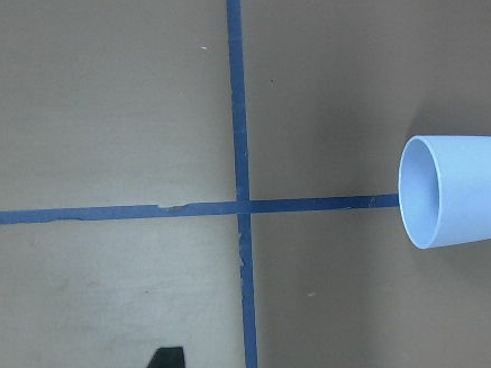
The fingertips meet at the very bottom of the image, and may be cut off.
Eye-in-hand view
To line the gripper up with the cup @ column 469, row 188, it needs to move nine centimetres to the right.
In gripper coordinates, the vertical delta from the gripper's pointing axis to the cup @ column 469, row 188 is three centimetres up.
Along the gripper's pointing direction, the cup @ column 469, row 188 lies ahead of the fingertips by eighteen centimetres.
